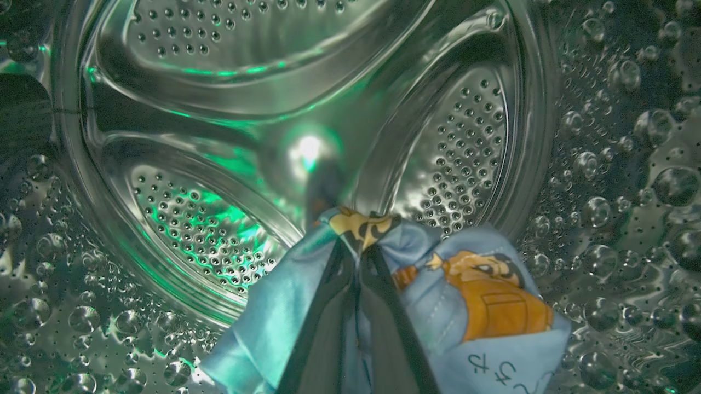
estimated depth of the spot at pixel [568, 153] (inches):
9.6
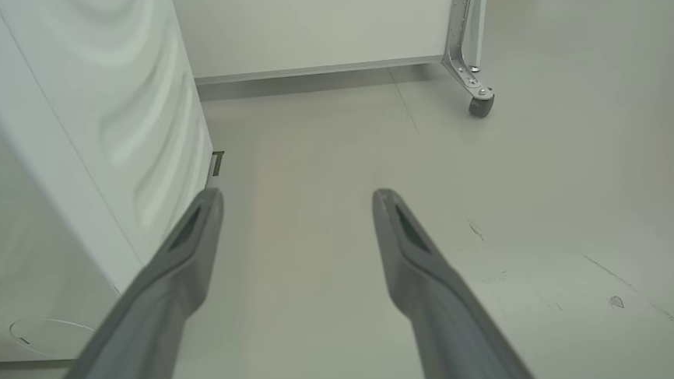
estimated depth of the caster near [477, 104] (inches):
36.5
